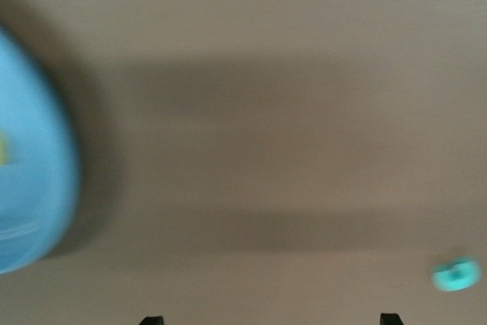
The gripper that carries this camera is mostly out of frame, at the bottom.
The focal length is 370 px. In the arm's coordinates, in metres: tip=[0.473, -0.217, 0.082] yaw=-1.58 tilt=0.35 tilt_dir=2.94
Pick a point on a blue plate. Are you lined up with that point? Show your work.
Blue plate: pixel (37, 164)
Where the gripper would land: (291, 221)
Gap right in the picture ≈ -0.165 m
Gap up in the picture ≈ 0.041 m
Picture right, in the arm's axes = (cos(yaw), sin(yaw)) = (cos(-1.58), sin(-1.58)) = (-0.009, -1.000)
Picture up, in the arm's axes = (-sin(yaw), cos(yaw)) = (1.000, -0.009)
Move = gap right * picture right + gap up * picture up = -0.165 * (-0.009, -1.000) + 0.041 * (1.000, -0.009) = (0.042, 0.165) m
Target = tip + move = (0.473, -0.217) + (0.042, 0.165) = (0.515, -0.052) m
Distance to move = sqrt(0.042^2 + 0.165^2) = 0.170 m
Lined up (within 0.02 m)? 0.170 >= 0.02, so no
